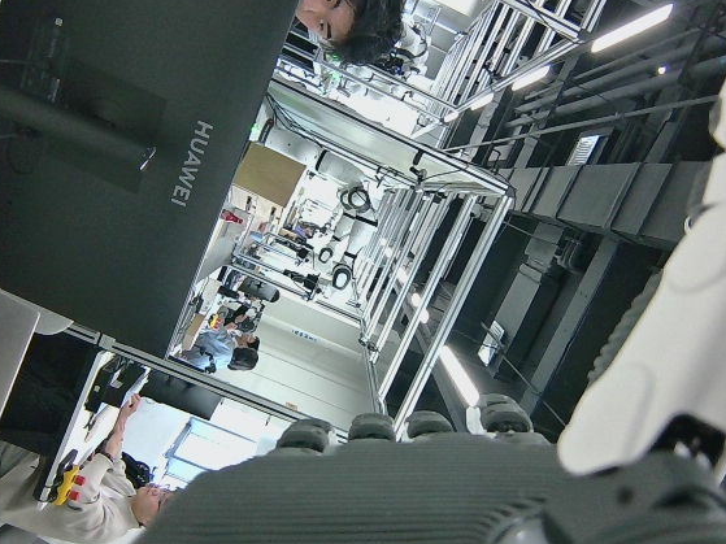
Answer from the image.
<question>At what distance from the camera does point x=500, y=531 appear in centimetres?</question>
<answer>9.8 cm</answer>
<question>Please report the distance between the lens and point x=157, y=229. In centimetres, please.</question>
<answer>74.6 cm</answer>
<question>Estimate how far from the lens point x=291, y=8 is. In centimetres, please.</question>
<answer>67.4 cm</answer>
<question>Which is nearer to us in this shot, point x=699, y=322 or point x=55, y=117?</question>
<answer>point x=699, y=322</answer>
<question>Which one is deeper in the image, point x=62, y=9 or point x=321, y=484?</question>
<answer>point x=62, y=9</answer>
